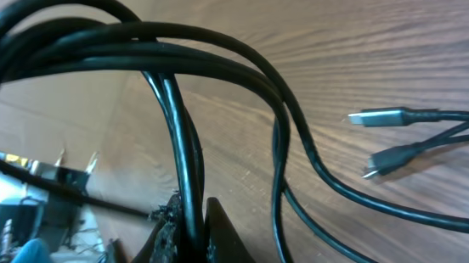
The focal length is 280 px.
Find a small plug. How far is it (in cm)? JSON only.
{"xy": [390, 159], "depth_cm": 23.2}
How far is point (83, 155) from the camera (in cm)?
94.5
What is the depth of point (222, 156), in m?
0.419
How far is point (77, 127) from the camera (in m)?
0.919
